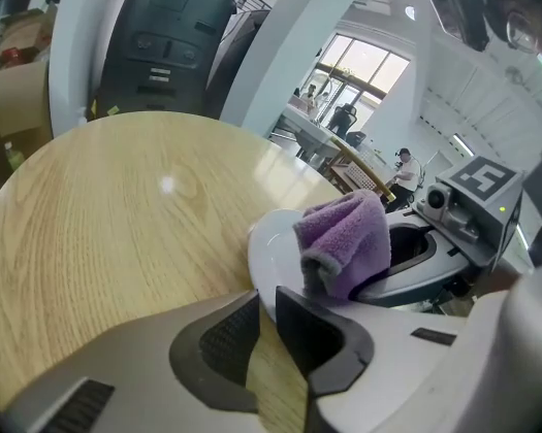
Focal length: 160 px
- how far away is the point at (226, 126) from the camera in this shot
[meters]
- About 0.322 meters
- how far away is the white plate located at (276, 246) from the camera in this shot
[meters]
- About 0.156 meters
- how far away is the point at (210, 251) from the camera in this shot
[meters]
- About 0.123 meters
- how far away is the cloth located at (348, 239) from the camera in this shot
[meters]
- About 0.077 meters
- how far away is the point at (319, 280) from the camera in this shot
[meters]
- About 0.103 meters
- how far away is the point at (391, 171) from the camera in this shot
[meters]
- About 0.720 meters
